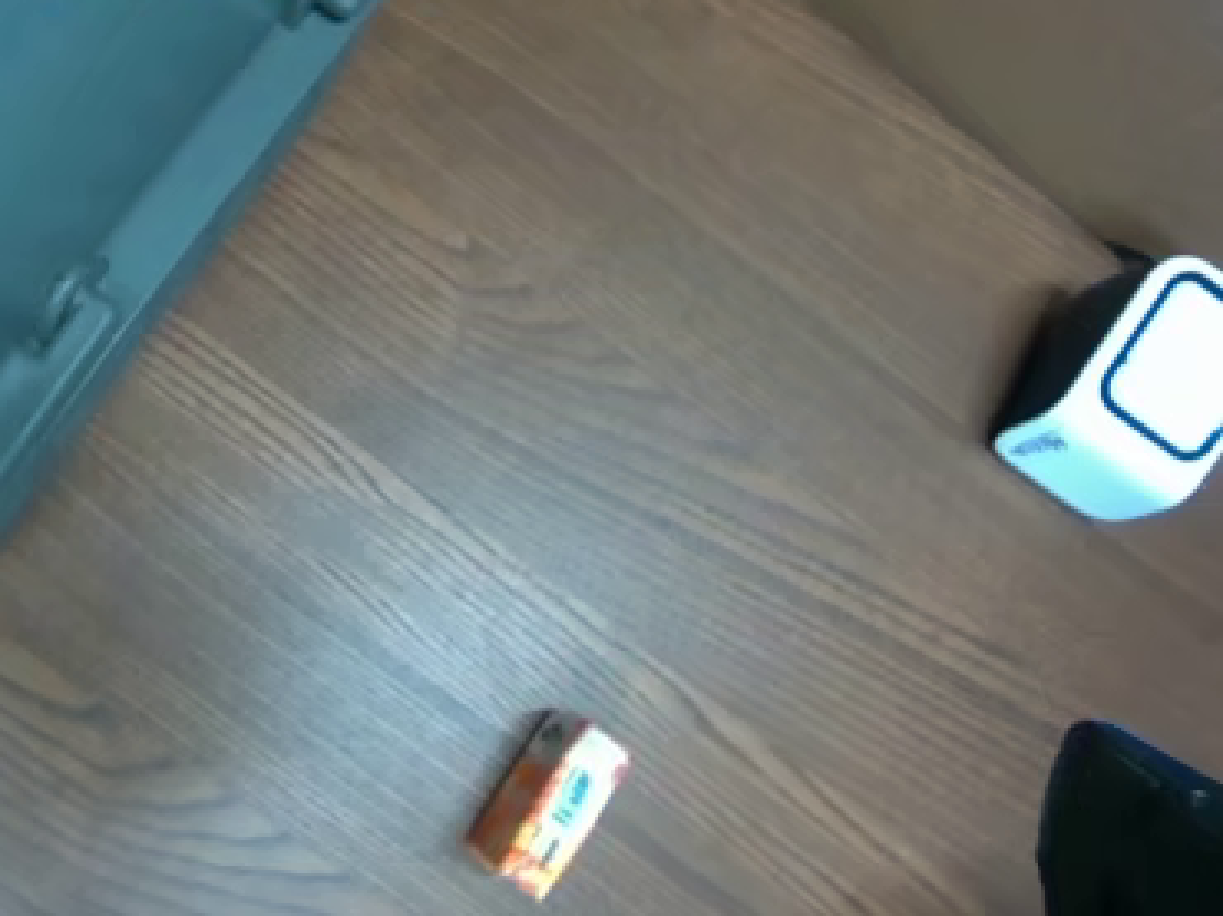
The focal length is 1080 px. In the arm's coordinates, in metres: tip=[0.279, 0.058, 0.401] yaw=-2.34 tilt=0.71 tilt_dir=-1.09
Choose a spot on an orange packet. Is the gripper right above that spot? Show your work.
Orange packet: at (556, 791)
Spot straight below the gripper: (213, 663)
Offset right in the image ≈ 0.147 m
Offset up in the image ≈ -0.053 m
Image right, in the arm's axes = (cos(yaw), sin(yaw)) = (cos(-2.34), sin(-2.34)) = (-0.696, -0.718)
Image up, in the arm's axes = (-sin(yaw), cos(yaw)) = (0.718, -0.696)
Move = offset right * image right + offset up * image up = 0.147 * (-0.696, -0.718) + (-0.053) * (0.718, -0.696) = (-0.140, -0.069) m
Goal = tip + move = (0.279, 0.058) + (-0.140, -0.069) = (0.139, -0.011) m
Length of the move = sqrt((-0.140)^2 + (-0.069)^2) = 0.156 m
Lined up (within 0.02 m)? 0.156 >= 0.02, so no
